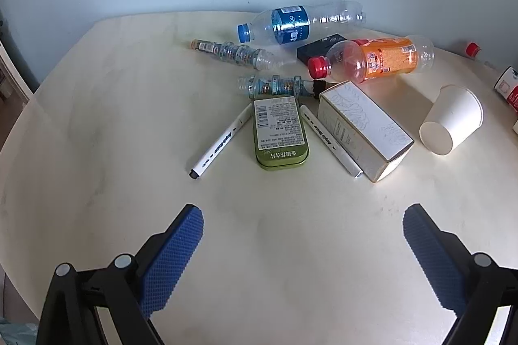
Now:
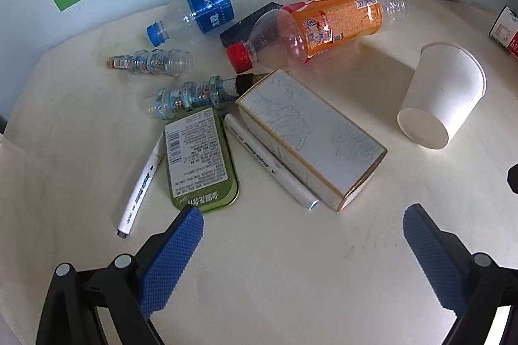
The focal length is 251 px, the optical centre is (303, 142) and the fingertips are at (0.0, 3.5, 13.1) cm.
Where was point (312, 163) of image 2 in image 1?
[369, 139]
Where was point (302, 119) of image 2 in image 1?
[364, 113]
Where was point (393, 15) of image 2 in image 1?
[425, 62]
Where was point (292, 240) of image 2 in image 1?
[341, 197]
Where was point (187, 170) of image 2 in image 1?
[272, 133]
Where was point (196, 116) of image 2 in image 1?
[280, 99]
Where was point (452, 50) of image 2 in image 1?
[462, 90]
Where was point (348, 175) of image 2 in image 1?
[389, 151]
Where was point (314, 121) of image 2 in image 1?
[371, 115]
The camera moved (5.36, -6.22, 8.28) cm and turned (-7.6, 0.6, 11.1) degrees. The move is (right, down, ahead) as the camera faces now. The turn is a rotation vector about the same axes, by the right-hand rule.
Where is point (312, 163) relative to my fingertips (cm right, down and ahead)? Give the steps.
Same point in image 1: (369, 139)
Lens distortion: small
Without the rotation = (369, 139) rotated by (7.6, -0.6, -11.1) degrees = (362, 93)
Disparity in y = 93 - 163 = -70 px
Pixels from centre = 93 - 142 = -49 px
Depth = (focal length * move down - pixels from centre * move ahead) / disparity = (251 * (-6.22) - (-49) * 8.28) / (-70) = (-1561.22 - (-405.72)) / (-70) = -1155.5 / (-70) = 16.5 cm
Right of the camera = (x - centre x) * depth / focal length = (312 - 303) * 16.5 / 251 = 0.6 cm
Down from the camera = (y - centre y) * depth / focal length = (163 - 142) * 16.5 / 251 = 1.4 cm
From the fingertips = (right, down, depth) - fingertips = (0.6, 1.4, 16.5) - (0.0, 3.5, 13.1) = (0.6, -2.1, 3.4) cm
Between the fingers? no
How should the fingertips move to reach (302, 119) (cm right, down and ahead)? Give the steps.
Same point in image 1: (364, 113)
Lens distortion: small
Without the rotation = (364, 113) rotated by (7.6, -0.6, -11.1) degrees = (353, 67)
Disparity in y = 67 - 119 = -52 px
Pixels from centre = 67 - 142 = -75 px
Depth = (focal length * move down - pixels from centre * move ahead) / disparity = (251 * (-6.22) - (-75) * 8.28) / (-52) = (-1561.22 - (-621)) / (-52) = -940.22 / (-52) = 18.1 cm
Right of the camera = (x - centre x) * depth / focal length = (302 - 303) * 18.1 / 251 = -0.1 cm
Down from the camera = (y - centre y) * depth / focal length = (119 - 142) * 18.1 / 251 = -1.7 cm
From the fingertips = (right, down, depth) - fingertips = (-0.1, -1.7, 18.1) - (0.0, 3.5, 13.1) = (-0.1, -5.2, 5.0) cm
Between the fingers? no
